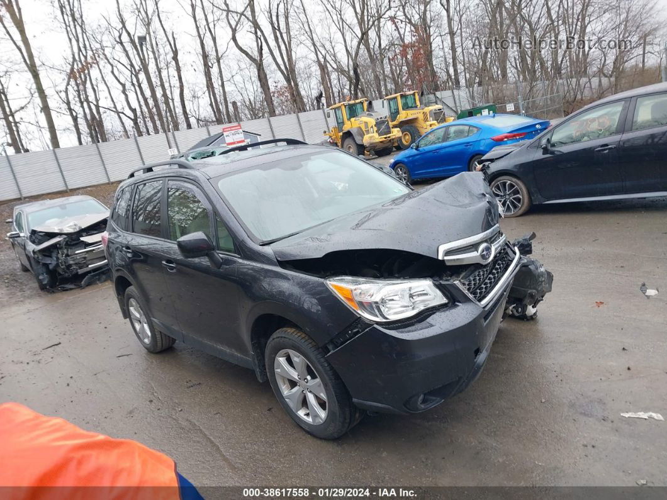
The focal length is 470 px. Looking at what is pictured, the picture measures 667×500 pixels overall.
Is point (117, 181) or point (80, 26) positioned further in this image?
point (80, 26)

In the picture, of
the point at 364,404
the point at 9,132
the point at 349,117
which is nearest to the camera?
the point at 364,404

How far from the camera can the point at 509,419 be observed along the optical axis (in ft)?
9.79

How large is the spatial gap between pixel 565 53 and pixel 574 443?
37.0 metres

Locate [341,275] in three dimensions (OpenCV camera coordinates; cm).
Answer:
(5, 15, 275)

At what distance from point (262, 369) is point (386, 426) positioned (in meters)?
0.95

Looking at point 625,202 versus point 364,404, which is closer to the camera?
point 364,404

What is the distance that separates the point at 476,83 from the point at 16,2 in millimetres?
31358

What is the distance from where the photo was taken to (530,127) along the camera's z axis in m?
10.0

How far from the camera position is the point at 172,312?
422 cm

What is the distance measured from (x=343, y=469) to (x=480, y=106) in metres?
29.2

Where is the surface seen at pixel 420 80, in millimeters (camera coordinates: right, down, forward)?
(7439, -14558, 40344)

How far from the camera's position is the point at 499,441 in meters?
2.80

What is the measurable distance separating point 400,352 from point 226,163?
89.0 inches

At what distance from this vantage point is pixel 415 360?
2.48m

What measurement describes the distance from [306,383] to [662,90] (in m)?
5.95

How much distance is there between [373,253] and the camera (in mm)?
2760

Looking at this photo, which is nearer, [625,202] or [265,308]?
[265,308]

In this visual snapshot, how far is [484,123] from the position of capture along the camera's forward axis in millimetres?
10461

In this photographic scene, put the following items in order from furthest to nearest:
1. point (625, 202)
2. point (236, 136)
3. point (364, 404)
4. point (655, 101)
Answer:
point (236, 136), point (625, 202), point (655, 101), point (364, 404)

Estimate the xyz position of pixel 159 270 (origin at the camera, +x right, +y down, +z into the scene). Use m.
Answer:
(-1.55, 0.18, 4.17)

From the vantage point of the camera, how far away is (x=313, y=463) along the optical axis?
9.58 feet

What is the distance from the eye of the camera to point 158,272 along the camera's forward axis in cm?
420
